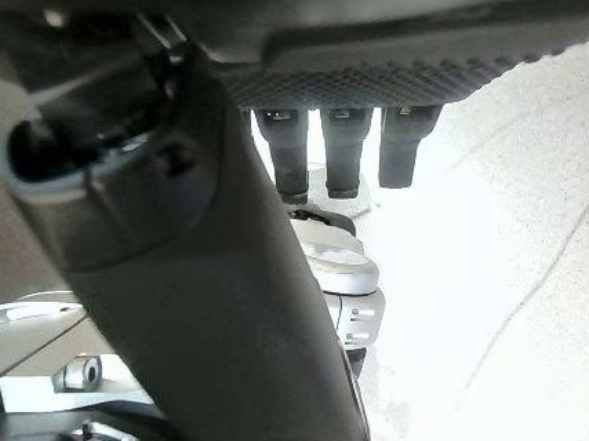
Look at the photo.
[request] Please compute the straight-line distance between the point at x=465, y=219 and the point at x=253, y=54. Give it in centimeters.
[reply] 63.7cm
[request] Where along the depth axis is the point at x=322, y=419, counting from the camera? Give it in centimeters.
[reply] 9.1cm
[request] Find the depth of the point at x=400, y=327. Give it in centimeters.
[reply] 68.0cm
